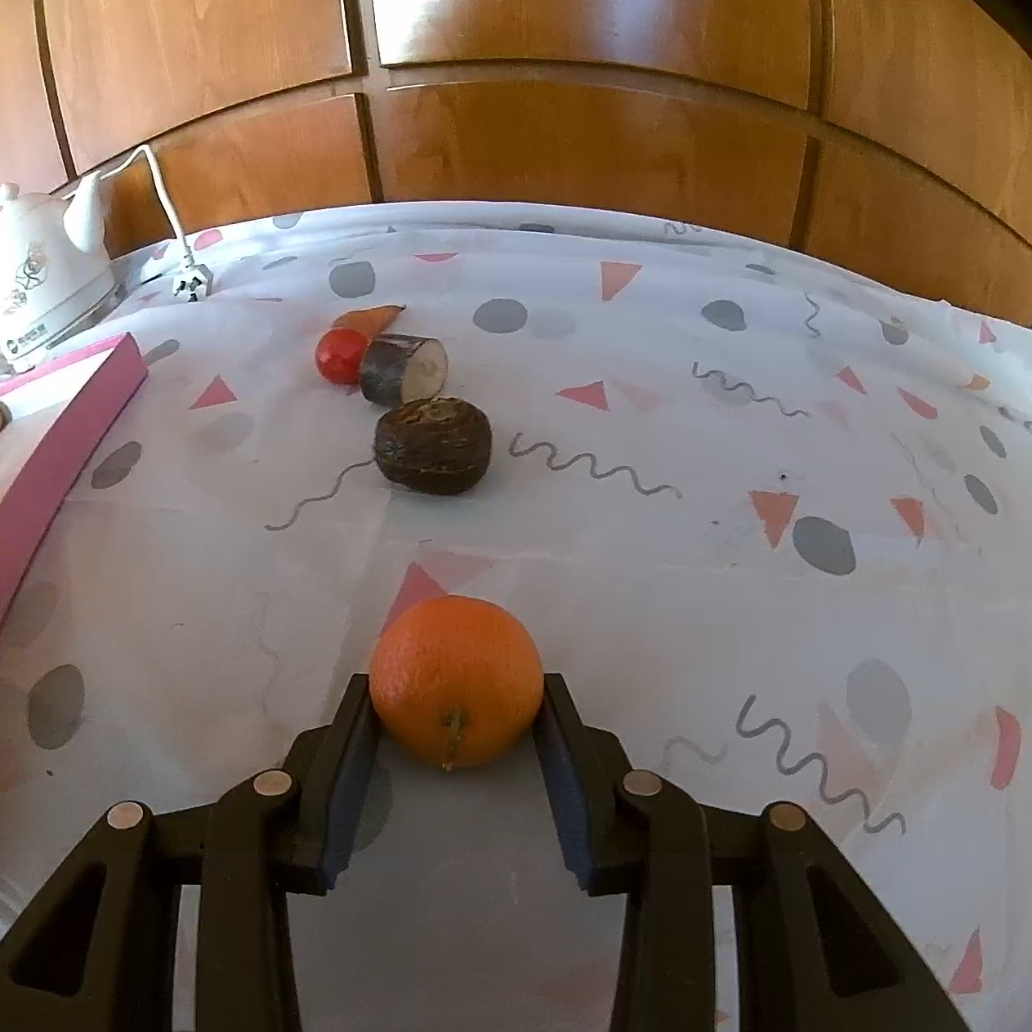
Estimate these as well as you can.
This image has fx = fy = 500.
### In this image, is the mandarin at (454,670) narrower than 5.6 centimeters?
yep

### The dark round fruit at (431,445): how wide?
4.1 centimeters

### At what distance from the camera does the dark round fruit at (431,445) appear?
16.7 centimeters

### What depth would a depth sensor at the camera report for the patterned cloth at (794,533)?
15.7 centimeters

### between the red fruit at (341,350) and the mandarin at (454,670) which is further from camera
the red fruit

